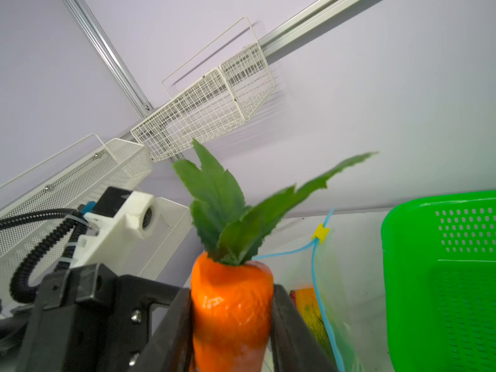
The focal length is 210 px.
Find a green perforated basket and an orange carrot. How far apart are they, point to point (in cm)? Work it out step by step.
Green perforated basket: pixel (461, 243), depth ~ 31.5 cm
Orange carrot: pixel (232, 291), depth ~ 7.5 cm
Gap across the image ~ 34.6 cm
Depth gap = 31.5 - 7.5 = 24.0 cm
Total distance = sqrt(gap across the image**2 + depth gap**2) = sqrt(34.6**2 + 24.0**2) = 42.1 cm
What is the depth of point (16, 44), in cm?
44.8
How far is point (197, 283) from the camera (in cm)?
8.1
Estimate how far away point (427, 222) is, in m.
0.325
